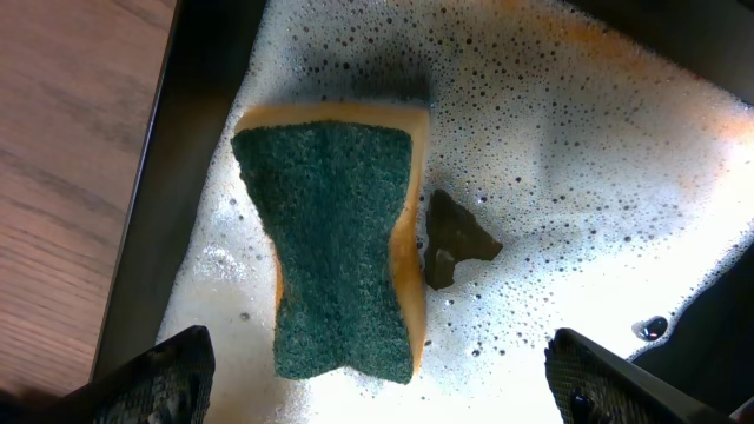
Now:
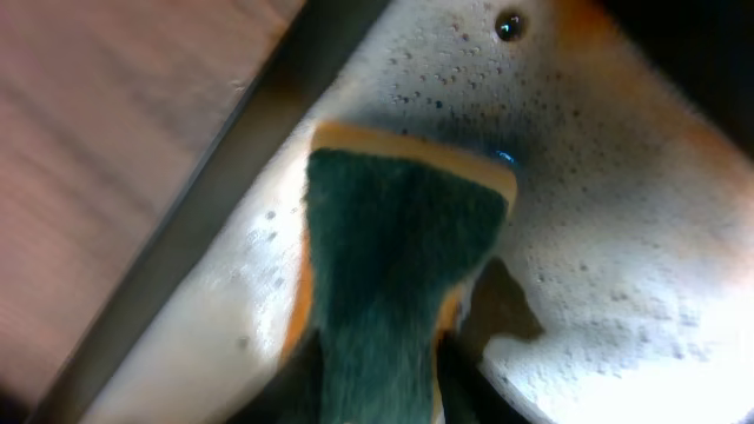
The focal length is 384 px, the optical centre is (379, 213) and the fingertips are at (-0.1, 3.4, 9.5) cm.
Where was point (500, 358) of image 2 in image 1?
[469, 278]
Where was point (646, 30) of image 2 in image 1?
out of view
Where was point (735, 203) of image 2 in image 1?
[637, 87]
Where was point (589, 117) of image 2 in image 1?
[482, 41]
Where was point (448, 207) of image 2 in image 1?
[360, 153]
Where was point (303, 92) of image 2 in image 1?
[222, 87]
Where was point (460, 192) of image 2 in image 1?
[366, 137]
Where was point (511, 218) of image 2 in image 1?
[439, 150]
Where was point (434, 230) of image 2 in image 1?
[356, 176]
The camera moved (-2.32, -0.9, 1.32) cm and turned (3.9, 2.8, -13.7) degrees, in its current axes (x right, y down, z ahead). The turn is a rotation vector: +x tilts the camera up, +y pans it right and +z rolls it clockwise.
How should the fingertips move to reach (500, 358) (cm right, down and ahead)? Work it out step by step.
Same point in image 1: (469, 278)
Lens distortion: small
Without the rotation = (469, 278) rotated by (-3.9, -2.8, 13.7) degrees = (430, 322)
Shift in x = 430 - 500 = -70 px
Pixels from centre = 430 - 379 = 51 px
Depth = (focal length * move right - pixels from centre * move ahead) / shift = (384 * (-2.32) - 51 * 1.32) / (-70) = (-890.88 - 67.32) / (-70) = -958.2 / (-70) = 13.7 cm
Right of the camera = (x - centre x) * depth / focal length = (500 - 379) * 13.7 / 384 = 4.3 cm
Down from the camera = (y - centre y) * depth / focal length = (358 - 213) * 13.7 / 384 = 5.2 cm
From the fingertips = (right, down, depth) - fingertips = (4.3, 5.2, 13.7) - (-0.1, 3.4, 9.5) = (4.4, 1.8, 4.2) cm
Between the fingers? no
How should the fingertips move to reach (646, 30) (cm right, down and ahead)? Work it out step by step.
Same point in image 1: out of view, so can't triangulate
Depth ≈ 10.0 cm
Right of the camera = (x - centre x) * depth / focal length = (646 - 379) * 10.0 / 384 = 7.0 cm
Down from the camera = (y - centre y) * depth / focal length = (30 - 213) * 10.0 / 384 = -4.8 cm
From the fingertips = (right, down, depth) - fingertips = (7.0, -4.8, 10.0) - (-0.1, 3.4, 9.5) = (7.1, -8.2, 0.5) cm
Between the fingers? no
